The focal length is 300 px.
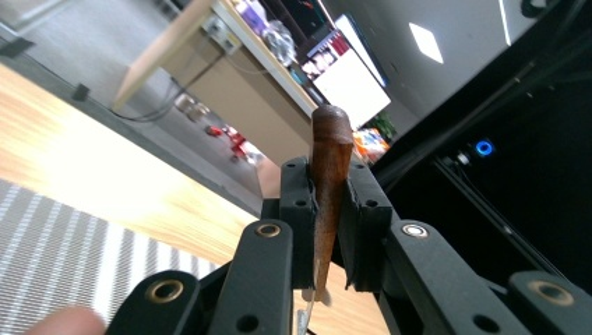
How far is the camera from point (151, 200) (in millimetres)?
295

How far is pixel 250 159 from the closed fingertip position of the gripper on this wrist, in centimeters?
248.4

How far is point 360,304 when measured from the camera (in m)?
0.575

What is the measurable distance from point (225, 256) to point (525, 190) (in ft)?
4.541

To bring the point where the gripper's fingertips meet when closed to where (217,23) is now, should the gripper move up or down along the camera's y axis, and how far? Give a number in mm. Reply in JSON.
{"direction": "up", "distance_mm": 635}

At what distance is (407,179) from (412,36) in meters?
3.232

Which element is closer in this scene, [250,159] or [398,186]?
[398,186]

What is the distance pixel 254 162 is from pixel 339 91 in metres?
0.971

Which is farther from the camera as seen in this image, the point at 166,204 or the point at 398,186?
the point at 398,186

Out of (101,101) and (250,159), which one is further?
(250,159)

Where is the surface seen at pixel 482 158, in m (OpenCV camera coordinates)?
(0.859, -0.043, 1.390)

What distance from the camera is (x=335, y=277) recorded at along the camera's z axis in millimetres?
558

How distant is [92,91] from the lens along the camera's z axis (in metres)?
1.453

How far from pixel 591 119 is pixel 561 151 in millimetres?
152

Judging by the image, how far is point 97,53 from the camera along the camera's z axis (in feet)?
5.519

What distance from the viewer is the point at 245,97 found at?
5.135ft

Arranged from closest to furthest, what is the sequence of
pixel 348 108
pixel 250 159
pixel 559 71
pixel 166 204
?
pixel 166 204 → pixel 559 71 → pixel 348 108 → pixel 250 159

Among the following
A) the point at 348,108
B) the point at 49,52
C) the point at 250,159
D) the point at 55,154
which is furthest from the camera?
the point at 250,159

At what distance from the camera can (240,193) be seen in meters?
2.052

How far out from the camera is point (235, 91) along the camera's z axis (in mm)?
1533

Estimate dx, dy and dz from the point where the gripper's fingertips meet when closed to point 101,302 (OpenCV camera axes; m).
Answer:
(-0.137, 0.080, 0.082)

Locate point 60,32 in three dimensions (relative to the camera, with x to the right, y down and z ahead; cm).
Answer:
(-120.4, -69.2, 153.9)

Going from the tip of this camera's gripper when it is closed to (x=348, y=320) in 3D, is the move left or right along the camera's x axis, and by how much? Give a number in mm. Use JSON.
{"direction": "right", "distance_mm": 75}

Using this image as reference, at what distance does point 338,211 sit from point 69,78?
5.595 ft

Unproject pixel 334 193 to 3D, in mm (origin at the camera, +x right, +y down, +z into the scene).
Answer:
(12, 8, 92)

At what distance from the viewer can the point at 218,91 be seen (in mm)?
1516

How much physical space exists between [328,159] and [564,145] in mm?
1562
